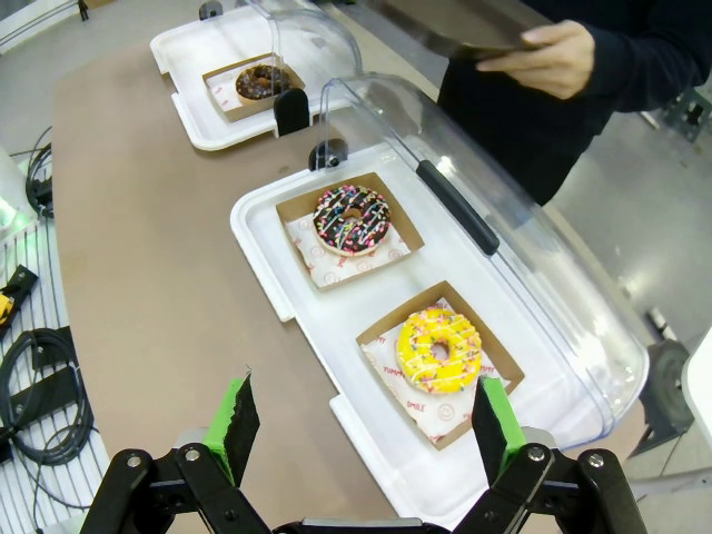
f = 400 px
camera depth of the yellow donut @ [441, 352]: 42.0cm
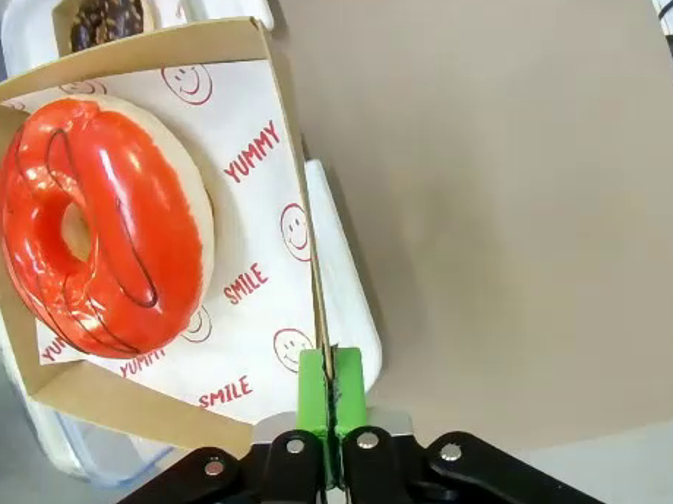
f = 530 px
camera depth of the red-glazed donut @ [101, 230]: 14.6cm
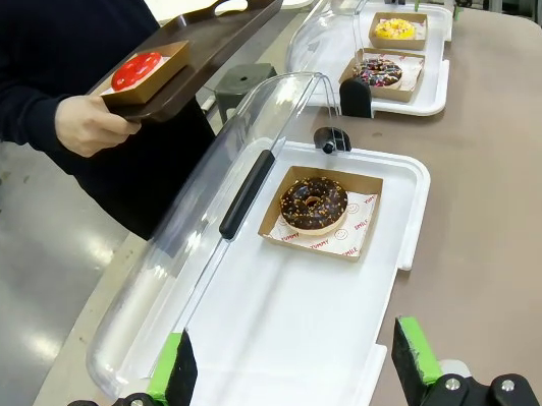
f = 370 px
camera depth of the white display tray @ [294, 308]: 43.9cm
